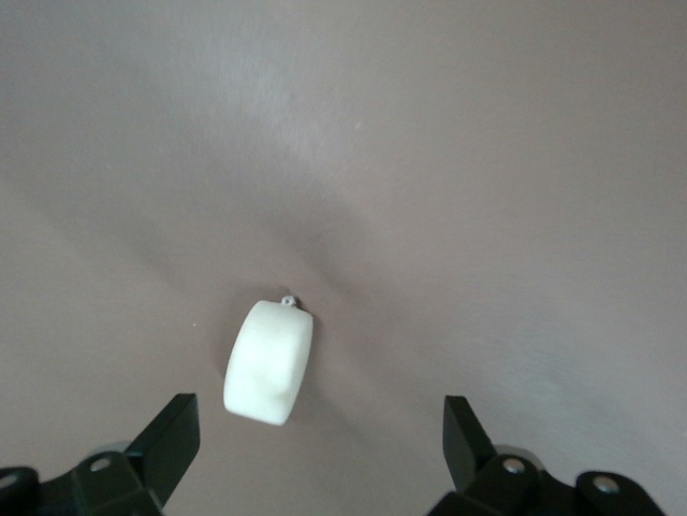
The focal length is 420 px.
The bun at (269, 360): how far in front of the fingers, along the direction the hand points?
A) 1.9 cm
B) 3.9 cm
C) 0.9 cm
B) 3.9 cm
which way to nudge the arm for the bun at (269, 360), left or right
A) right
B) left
B) left
